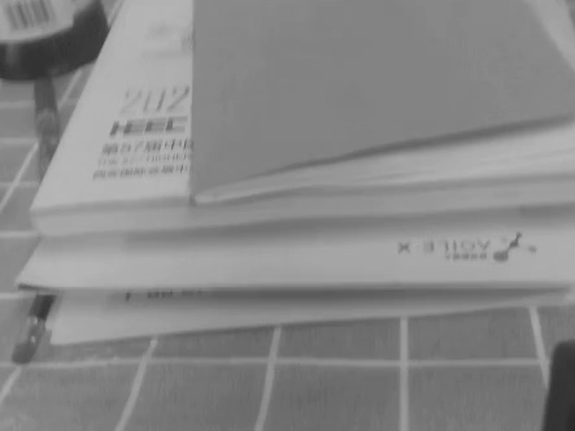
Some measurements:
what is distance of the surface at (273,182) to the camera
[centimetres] 27.4
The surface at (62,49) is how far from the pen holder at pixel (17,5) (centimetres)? 3.3
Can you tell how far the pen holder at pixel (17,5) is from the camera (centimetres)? 42.5
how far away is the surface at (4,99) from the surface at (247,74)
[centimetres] 19.9
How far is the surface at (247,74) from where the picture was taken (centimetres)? 31.7
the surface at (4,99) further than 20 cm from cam Yes.
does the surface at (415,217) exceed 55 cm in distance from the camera No.
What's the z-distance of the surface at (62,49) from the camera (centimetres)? 44.6
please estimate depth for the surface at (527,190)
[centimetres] 26.5
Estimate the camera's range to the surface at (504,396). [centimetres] 26.1
